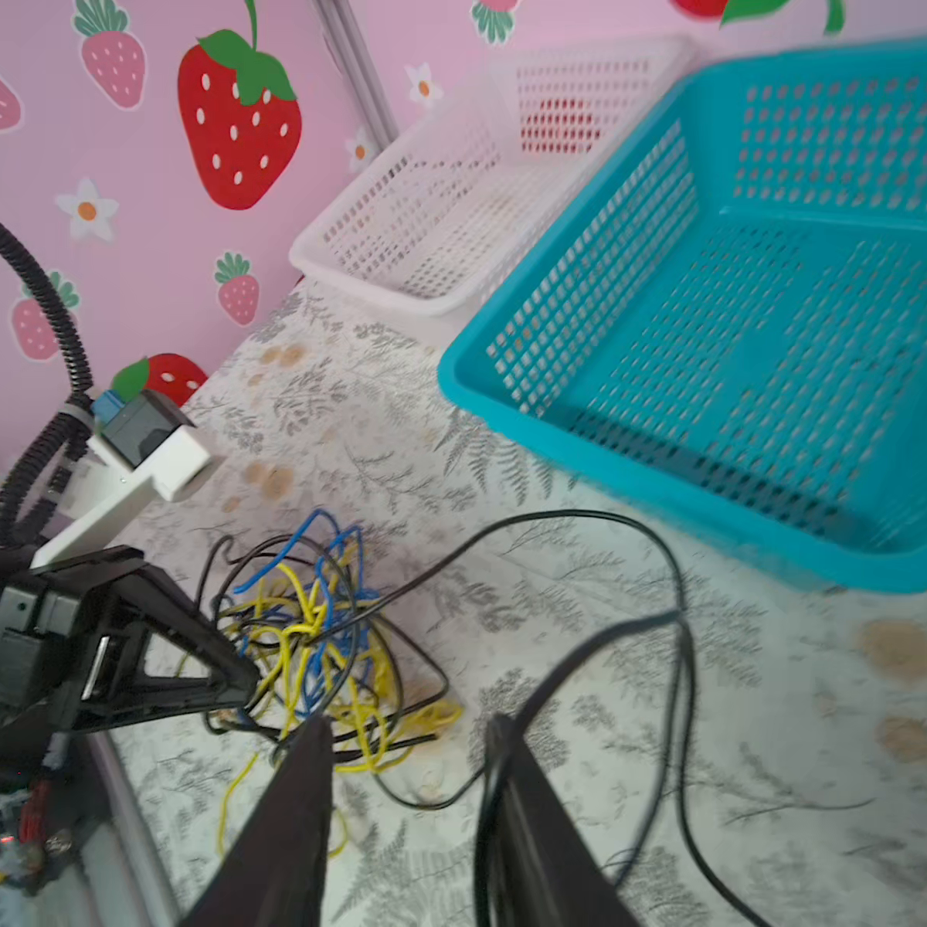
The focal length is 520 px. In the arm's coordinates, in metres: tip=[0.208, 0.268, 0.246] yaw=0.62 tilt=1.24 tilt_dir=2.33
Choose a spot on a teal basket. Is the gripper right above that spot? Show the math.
Teal basket: pixel (789, 330)
Going straight down, the gripper lands at: (589, 876)
Error right in the image ≈ 0.211 m
Error up in the image ≈ 0.277 m
Image right, in the arm's axes = (cos(yaw), sin(yaw)) = (cos(0.62), sin(0.62)) = (0.814, 0.581)
Image up, in the arm's axes = (-sin(yaw), cos(yaw)) = (-0.581, 0.814)
Move = error right × image right + error up × image up = 0.211 × (0.814, 0.581) + 0.277 × (-0.581, 0.814) = (0.011, 0.348) m
Target = tip + move = (0.208, 0.268) + (0.011, 0.348) = (0.219, 0.616) m
Distance to move = √(0.011² + 0.348²) = 0.348 m
Lined up (within 0.02 m)? 0.348 ≥ 0.02, so no
